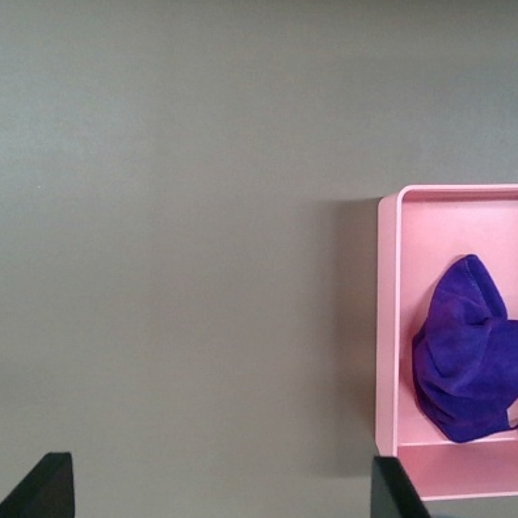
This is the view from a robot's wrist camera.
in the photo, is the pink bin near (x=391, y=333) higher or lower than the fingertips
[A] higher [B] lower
A
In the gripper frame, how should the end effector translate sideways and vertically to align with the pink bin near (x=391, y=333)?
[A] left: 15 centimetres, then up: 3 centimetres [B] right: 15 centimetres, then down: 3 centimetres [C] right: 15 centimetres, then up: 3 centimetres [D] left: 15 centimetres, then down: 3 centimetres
B
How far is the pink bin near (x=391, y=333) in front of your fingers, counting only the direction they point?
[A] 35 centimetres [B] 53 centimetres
A
